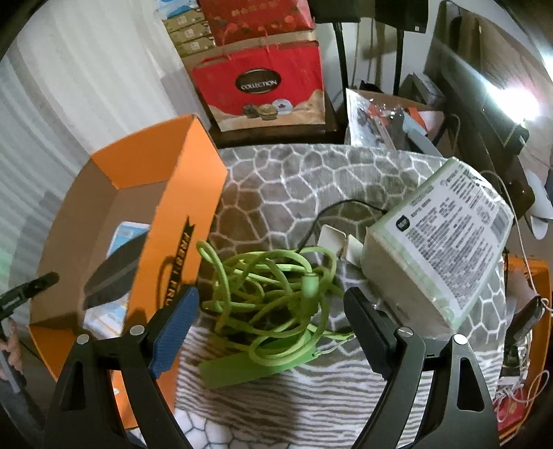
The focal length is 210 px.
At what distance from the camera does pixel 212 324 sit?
177 millimetres

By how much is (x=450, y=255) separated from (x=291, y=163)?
0.648 ft

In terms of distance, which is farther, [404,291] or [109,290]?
[109,290]

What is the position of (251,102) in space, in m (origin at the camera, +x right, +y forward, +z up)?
(-0.057, 0.502, 0.343)

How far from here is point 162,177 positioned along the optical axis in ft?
0.896

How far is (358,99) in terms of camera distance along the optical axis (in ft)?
1.616

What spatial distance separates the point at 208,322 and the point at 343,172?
212 mm

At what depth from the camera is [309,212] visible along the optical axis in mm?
211

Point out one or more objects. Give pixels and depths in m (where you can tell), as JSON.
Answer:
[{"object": "grey patterned blanket", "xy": [294, 180], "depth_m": 0.233}, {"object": "orange box", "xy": [180, 207], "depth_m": 0.154}, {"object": "tangled bright green cable", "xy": [270, 286]}, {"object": "white charger", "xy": [337, 239], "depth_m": 0.175}, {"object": "red gift bag", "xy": [259, 86], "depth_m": 0.454}, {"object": "labelled green-edged package", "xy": [442, 241], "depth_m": 0.096}]

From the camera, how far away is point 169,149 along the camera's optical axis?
22.5cm

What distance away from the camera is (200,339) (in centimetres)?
17.1

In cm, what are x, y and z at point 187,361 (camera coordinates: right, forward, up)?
(-8.1, 16.2, -12.7)

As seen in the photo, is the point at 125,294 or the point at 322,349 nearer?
the point at 322,349

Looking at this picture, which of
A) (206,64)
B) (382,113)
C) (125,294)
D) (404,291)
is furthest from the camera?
(382,113)

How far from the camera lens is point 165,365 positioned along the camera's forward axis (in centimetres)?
6.3

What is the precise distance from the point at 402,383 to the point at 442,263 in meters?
0.079

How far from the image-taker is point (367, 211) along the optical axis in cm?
19.9

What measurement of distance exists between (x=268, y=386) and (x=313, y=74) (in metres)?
0.579
